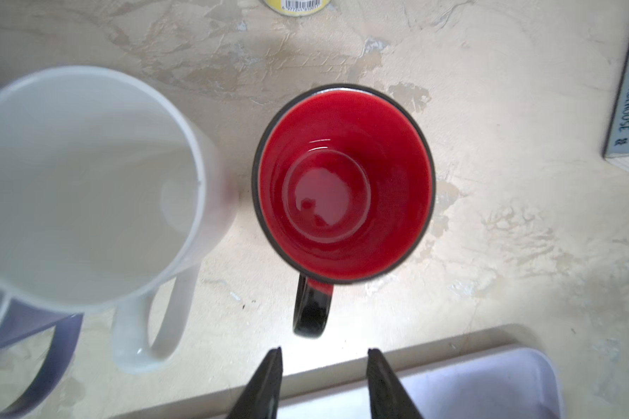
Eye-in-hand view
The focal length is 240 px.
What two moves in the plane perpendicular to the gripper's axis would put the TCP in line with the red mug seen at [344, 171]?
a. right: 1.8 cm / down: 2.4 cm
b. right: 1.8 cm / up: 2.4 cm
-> b
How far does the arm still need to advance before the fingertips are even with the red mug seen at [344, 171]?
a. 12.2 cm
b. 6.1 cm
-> a
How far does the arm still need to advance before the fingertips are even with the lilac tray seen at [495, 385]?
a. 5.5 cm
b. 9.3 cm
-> a
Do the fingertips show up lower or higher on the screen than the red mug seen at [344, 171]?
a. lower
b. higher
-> a
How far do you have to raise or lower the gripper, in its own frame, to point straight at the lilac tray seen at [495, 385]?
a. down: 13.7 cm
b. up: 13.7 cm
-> a
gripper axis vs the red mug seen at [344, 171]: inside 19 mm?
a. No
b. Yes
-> a
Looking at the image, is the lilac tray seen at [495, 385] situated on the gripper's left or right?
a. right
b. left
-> a
